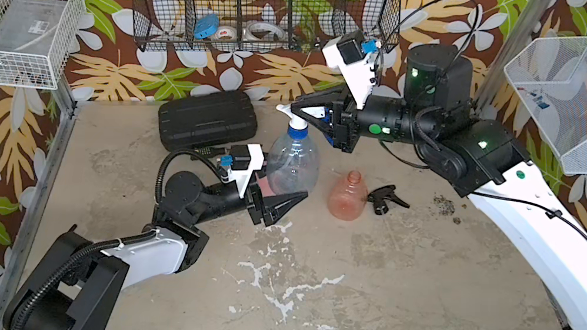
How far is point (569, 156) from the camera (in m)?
0.718
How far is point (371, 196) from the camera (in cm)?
102.8
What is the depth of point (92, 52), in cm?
113.1
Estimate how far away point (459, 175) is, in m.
0.475
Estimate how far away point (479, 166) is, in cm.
45.9
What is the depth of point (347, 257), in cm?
94.2
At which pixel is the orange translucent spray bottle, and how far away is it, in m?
(347, 197), 1.021 m
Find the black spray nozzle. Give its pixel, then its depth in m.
(381, 196), 1.028 m
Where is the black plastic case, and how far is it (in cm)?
(210, 121), 110.7 cm
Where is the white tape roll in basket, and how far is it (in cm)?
(258, 30), 99.6 cm
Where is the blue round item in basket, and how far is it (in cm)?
(206, 26), 95.9 cm
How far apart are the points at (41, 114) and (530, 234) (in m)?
1.111
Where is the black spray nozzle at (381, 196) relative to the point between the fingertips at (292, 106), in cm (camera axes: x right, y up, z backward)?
24.9, -17.8, -40.1
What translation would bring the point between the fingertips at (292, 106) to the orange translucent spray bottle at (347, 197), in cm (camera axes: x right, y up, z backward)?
16.6, -17.9, -39.4
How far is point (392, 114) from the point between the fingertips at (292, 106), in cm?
14.5
